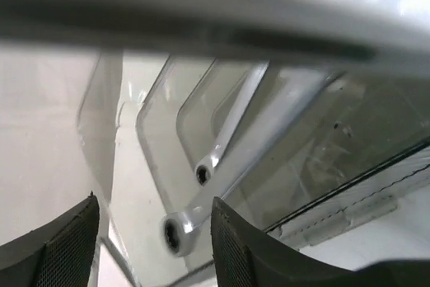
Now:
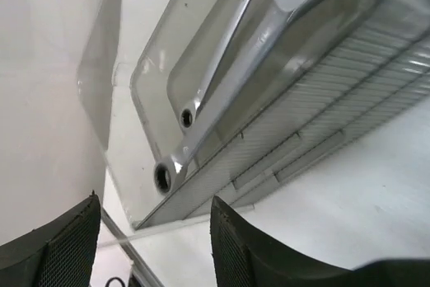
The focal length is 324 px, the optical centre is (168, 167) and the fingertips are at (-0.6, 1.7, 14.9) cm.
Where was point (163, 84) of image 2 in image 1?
[172, 121]
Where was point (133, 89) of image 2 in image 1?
[140, 130]
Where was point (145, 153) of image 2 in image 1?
[150, 201]
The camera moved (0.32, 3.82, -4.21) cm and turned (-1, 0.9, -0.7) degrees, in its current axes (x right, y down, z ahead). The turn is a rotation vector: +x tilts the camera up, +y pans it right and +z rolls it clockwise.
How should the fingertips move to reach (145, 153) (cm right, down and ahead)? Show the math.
In image 1: (150, 201)
Lens distortion: small
Corrected for the turn = (150, 201) rotated by (1, -0.9, 0.7) degrees = (145, 195)
Shift in y = 195 - 153 = 42 px
Pixels from centre = 195 - 167 = 28 px
Depth = (focal length × move down - pixels from centre × move ahead) / shift = (324 × 3.82 - 28 × (-4.21)) / 42 = (1237.68 - (-117.88)) / 42 = 1355.56 / 42 = 32.3 cm
Right of the camera = (x - centre x) × depth / focal length = (145 - 168) × 32.3 / 324 = -2.3 cm
Down from the camera = (y - centre y) × depth / focal length = (153 - 167) × 32.3 / 324 = -1.4 cm
Offset = (right, down, depth) - fingertips = (-2.3, -1.4, 32.3) - (-0.6, 1.7, 14.9) = (-1.7, -3.1, 17.4) cm
Would closing now pinch that exact spot? no
